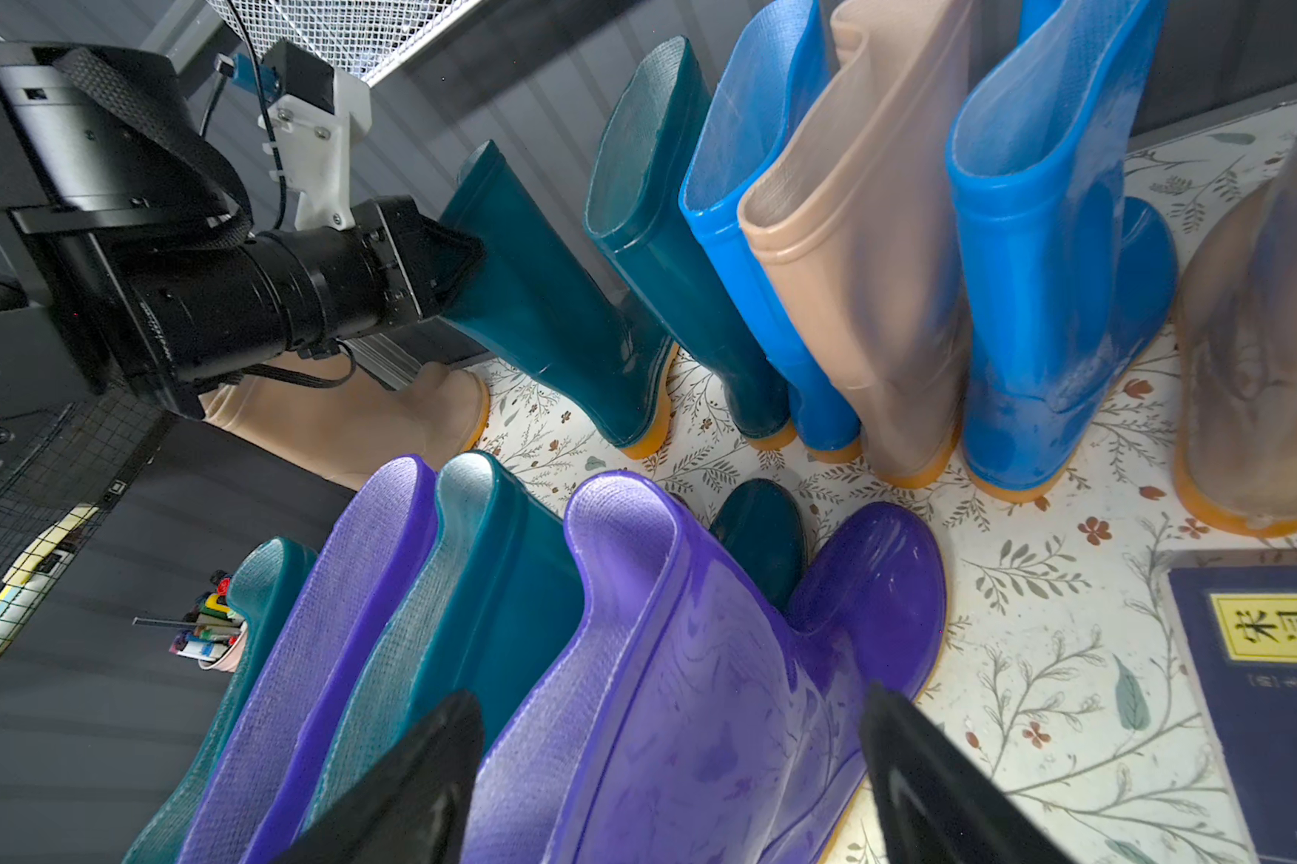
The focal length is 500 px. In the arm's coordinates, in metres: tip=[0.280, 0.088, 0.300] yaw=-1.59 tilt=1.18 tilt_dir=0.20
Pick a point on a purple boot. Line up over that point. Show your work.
Purple boot: pixel (720, 614)
Where the gripper would land: (907, 814)
Gap right in the picture ≈ -0.015 m
Gap up in the picture ≈ 0.039 m
Picture right, in the arm's axes = (cos(yaw), sin(yaw)) = (cos(-1.59), sin(-1.59)) = (-0.019, -1.000)
Picture up, in the arm's axes = (-sin(yaw), cos(yaw)) = (1.000, -0.019)
Move = gap right × picture right + gap up × picture up = -0.015 × (-0.019, -1.000) + 0.039 × (1.000, -0.019) = (0.039, 0.014) m
New position = tip + move = (0.280, 0.088) + (0.039, 0.014) = (0.319, 0.102) m
Distance to move = √(0.039² + 0.014²) = 0.041 m
Lined up before the move (within 0.02 m)? 0.041 ≥ 0.02, so no
